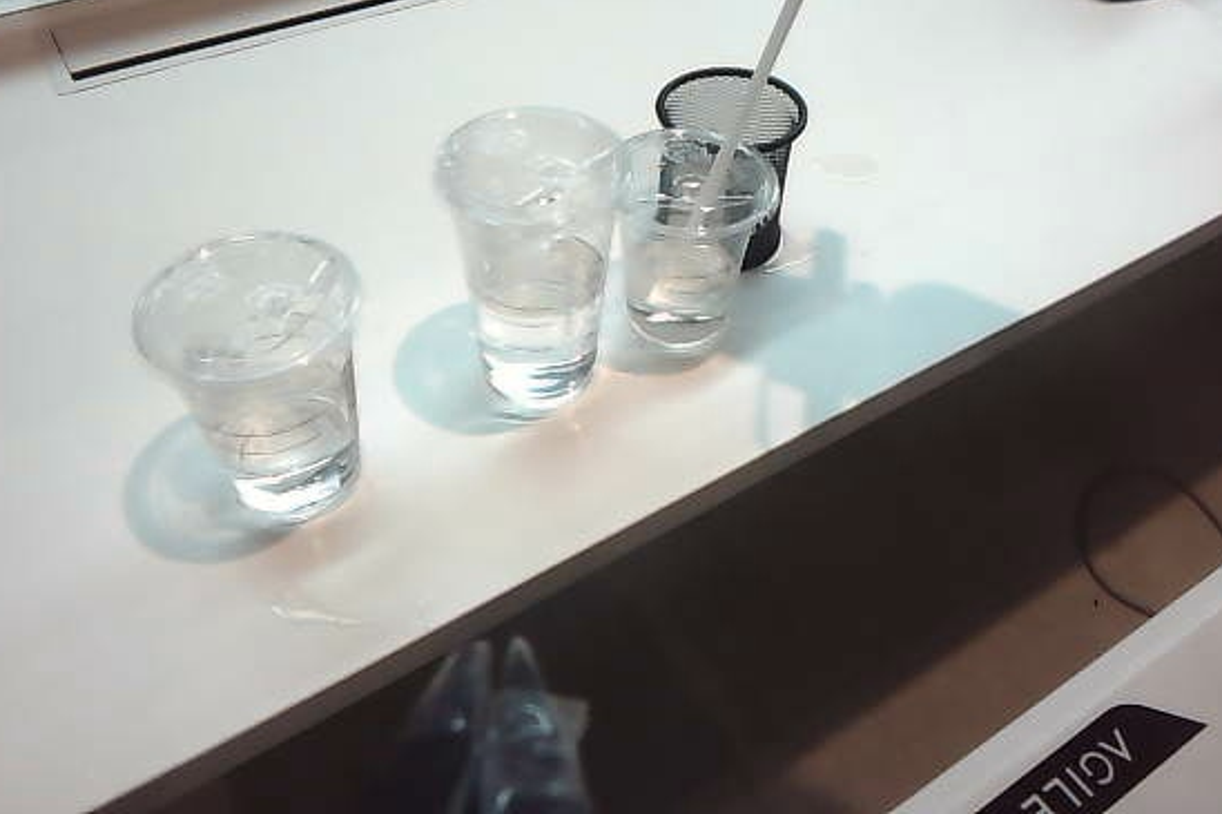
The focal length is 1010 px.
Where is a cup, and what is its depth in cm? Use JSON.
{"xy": [246, 322], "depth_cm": 44.3}
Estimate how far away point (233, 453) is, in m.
0.471
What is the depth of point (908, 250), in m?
0.671
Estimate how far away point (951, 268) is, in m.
0.659
